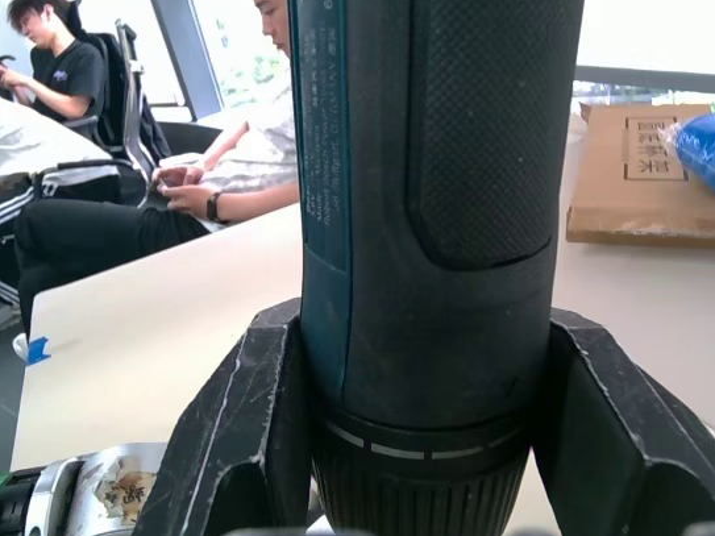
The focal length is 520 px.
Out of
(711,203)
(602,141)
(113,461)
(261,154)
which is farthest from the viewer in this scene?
(261,154)

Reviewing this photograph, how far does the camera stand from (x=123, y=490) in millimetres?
235

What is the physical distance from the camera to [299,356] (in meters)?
0.077

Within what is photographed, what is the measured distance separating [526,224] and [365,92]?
2.5 centimetres

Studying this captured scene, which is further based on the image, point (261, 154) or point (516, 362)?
point (261, 154)

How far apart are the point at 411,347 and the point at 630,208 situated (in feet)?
1.545

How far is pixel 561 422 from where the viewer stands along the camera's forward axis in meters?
0.073

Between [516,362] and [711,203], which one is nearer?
[516,362]

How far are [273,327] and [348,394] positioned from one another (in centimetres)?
1.5

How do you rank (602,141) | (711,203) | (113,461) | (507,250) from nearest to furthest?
(507,250) < (113,461) < (711,203) < (602,141)

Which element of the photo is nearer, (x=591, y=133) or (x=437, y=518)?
(x=437, y=518)

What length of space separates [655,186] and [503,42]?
0.498 m

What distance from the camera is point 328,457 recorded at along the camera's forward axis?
8.0cm

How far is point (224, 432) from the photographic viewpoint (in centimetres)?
6.1

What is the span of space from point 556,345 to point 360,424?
0.102ft

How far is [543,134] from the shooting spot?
0.060 m

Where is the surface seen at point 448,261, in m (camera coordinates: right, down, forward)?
(0.011, -0.001, 0.062)

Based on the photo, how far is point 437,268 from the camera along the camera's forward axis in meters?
0.062

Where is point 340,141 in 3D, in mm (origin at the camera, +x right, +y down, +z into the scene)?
(-2, -15, 60)

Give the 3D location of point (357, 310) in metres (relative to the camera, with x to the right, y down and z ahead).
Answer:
(0.000, 0.005, 0.066)

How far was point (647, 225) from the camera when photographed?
442 mm

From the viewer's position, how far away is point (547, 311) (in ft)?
0.236

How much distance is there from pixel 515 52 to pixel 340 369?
0.045 m
